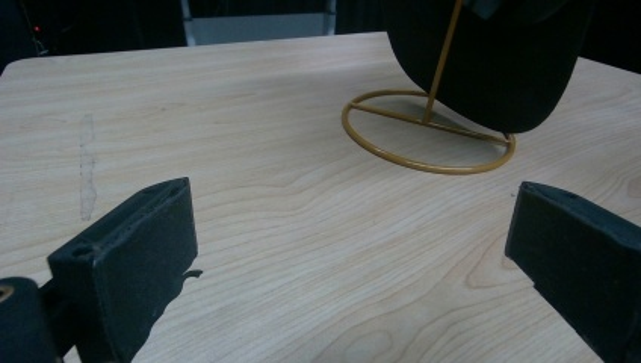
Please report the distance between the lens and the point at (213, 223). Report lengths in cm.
20.0cm

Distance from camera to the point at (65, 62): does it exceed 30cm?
Yes

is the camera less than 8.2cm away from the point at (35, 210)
No

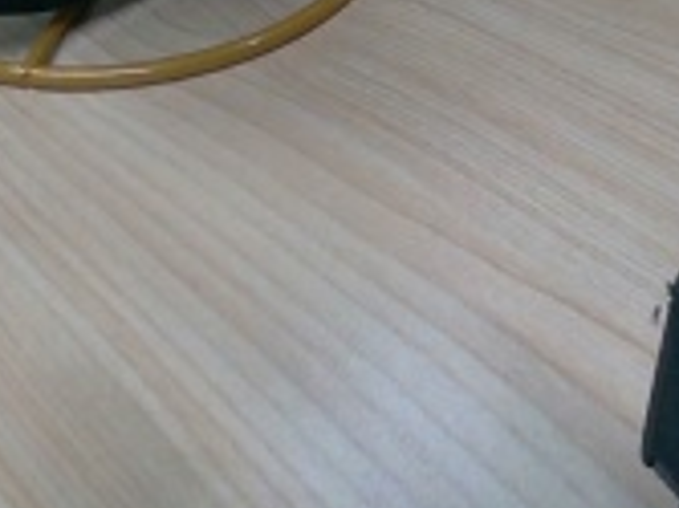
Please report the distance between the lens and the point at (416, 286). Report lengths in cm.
17.9cm

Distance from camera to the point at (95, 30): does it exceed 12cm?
Yes

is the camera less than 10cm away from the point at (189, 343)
No

